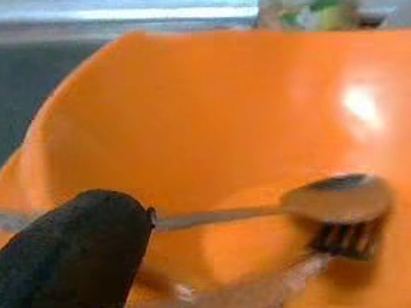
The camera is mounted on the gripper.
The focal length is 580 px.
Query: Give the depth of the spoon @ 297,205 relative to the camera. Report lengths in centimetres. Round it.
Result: 22 centimeters.
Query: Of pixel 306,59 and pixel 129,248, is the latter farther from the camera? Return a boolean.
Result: False
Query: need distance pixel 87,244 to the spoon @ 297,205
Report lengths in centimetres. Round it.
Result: 15 centimeters.
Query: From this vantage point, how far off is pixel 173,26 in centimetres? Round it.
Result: 52 centimeters.
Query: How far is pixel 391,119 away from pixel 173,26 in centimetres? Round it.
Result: 31 centimeters.
